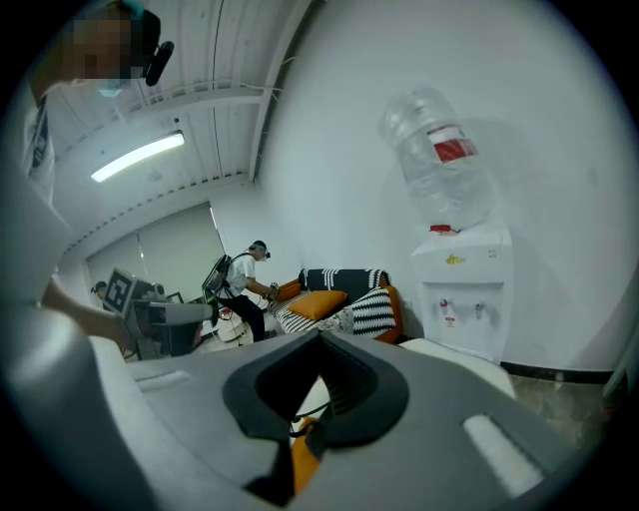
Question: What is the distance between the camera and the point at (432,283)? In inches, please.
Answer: ~16 inches

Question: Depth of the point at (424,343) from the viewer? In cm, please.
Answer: ~42 centimeters

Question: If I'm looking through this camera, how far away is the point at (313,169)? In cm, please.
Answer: ~124 centimeters

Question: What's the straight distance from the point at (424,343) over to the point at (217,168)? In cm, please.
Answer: ~344 centimeters

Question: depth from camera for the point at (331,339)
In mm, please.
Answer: ~94 millimeters

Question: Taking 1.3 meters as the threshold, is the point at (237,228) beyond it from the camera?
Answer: Yes

